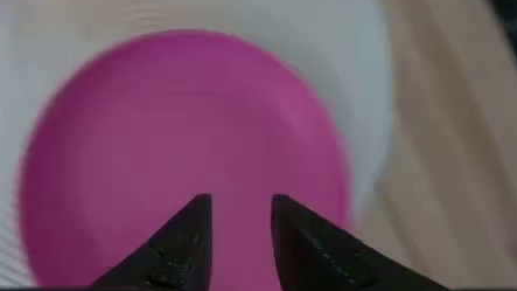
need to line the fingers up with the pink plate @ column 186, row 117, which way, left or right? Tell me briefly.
To line up with the pink plate @ column 186, row 117, the gripper must shift left.
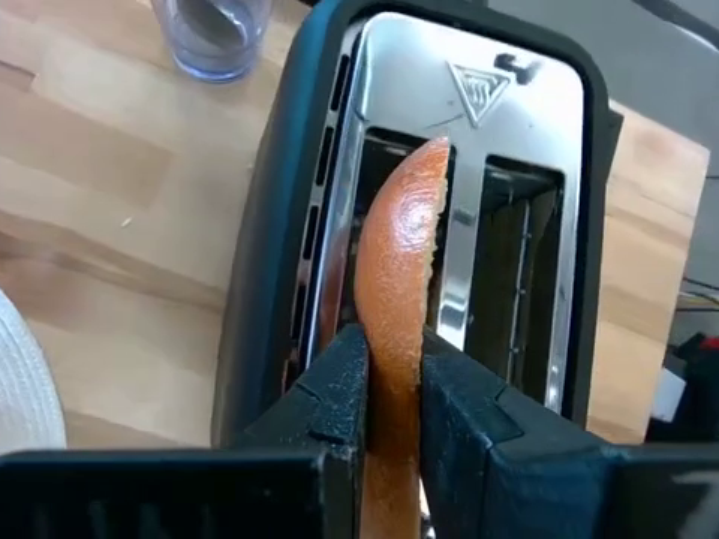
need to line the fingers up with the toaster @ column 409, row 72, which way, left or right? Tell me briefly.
To line up with the toaster @ column 409, row 72, the gripper must shift right.
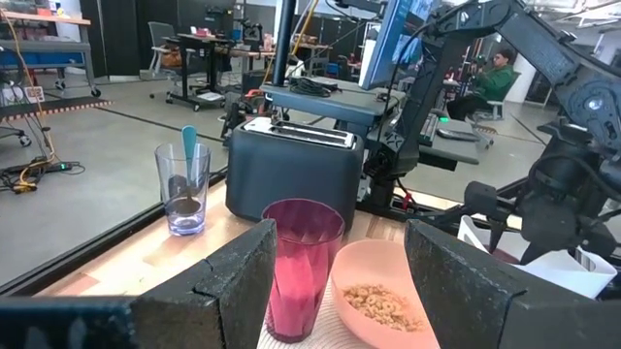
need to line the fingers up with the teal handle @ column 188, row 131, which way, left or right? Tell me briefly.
To line up with the teal handle @ column 188, row 131, the gripper must shift left.
